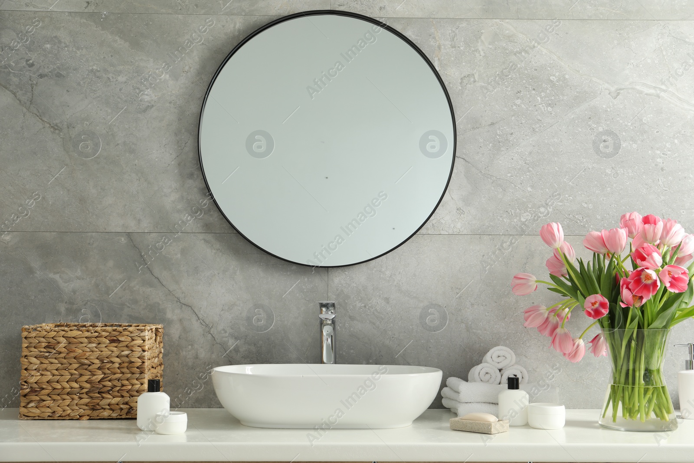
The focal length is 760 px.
- How much further away from here is the mirror glass at (328,138) than the glass vase at (637,382) in m? Reply in plain English.
- It's 0.27 m farther away.
- What depth would a depth sensor at the camera report for the wicker basket in m? Reply in plain English.
- Maybe 1.69 m.
- Camera distance of the soap dish in m? Reply in plain English.
- Its depth is about 1.57 m.
- Would you say the spot at pixel (165,210) lies more than 2.5 m from where the camera is? Return a boolean.
- false
